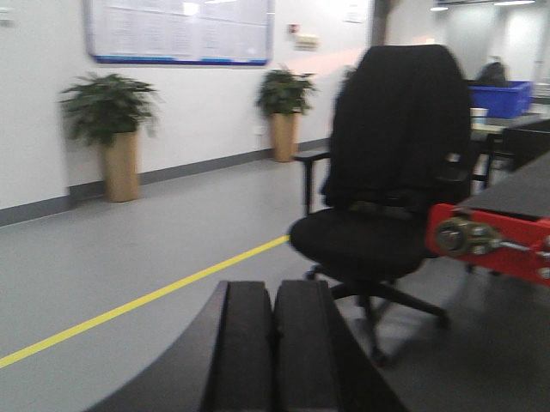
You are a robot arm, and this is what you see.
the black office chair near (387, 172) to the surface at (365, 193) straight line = 0.12 meters
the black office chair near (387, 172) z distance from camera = 1.54 meters
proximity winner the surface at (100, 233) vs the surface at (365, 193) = the surface at (365, 193)
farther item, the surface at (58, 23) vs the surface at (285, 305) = the surface at (58, 23)
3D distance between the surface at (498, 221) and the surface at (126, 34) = 3.44 meters
